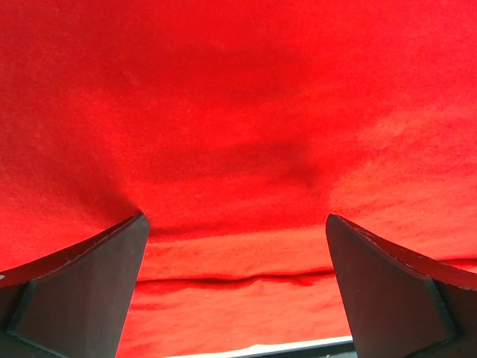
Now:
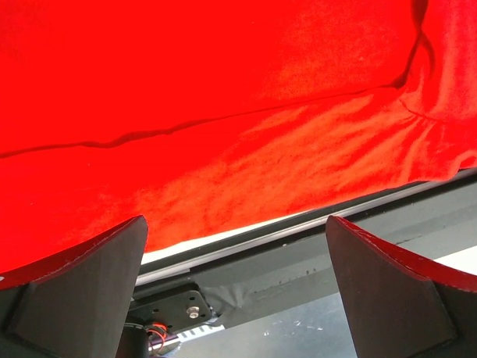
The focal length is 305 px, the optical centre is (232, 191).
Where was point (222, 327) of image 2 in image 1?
out of view
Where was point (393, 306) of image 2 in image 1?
on the gripper
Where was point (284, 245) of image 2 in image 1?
[327, 355]
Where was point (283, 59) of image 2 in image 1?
hidden
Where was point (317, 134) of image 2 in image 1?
hidden
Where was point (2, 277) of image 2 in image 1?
on the gripper
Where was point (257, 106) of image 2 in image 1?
hidden
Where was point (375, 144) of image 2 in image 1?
hidden
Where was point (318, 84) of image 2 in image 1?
hidden
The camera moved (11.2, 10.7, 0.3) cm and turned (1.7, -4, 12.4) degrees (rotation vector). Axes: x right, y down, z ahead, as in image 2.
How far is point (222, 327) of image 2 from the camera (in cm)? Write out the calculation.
In image 1: out of view, so can't triangulate
Estimated depth ~ 38.8 cm
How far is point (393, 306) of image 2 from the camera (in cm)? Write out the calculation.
In image 1: it moves with the camera, so can't triangulate
Estimated depth ~ 8.3 cm
